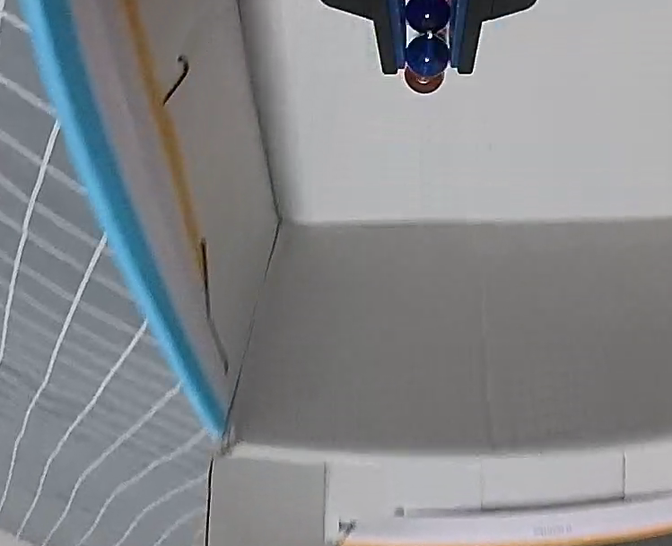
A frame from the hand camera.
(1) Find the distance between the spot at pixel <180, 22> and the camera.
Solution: Around 0.143 m
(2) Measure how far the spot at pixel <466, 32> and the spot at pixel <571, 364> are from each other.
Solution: Around 0.141 m
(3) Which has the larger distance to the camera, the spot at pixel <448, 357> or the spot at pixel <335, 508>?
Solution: The spot at pixel <335, 508>
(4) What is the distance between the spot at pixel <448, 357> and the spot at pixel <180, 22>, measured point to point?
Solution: Around 0.146 m
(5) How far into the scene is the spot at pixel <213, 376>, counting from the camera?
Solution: Around 0.176 m
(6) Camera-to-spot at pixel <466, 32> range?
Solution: Around 0.093 m
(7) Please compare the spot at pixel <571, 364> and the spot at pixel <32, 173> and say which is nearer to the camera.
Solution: The spot at pixel <571, 364>
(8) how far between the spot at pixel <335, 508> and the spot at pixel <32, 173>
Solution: Around 0.310 m
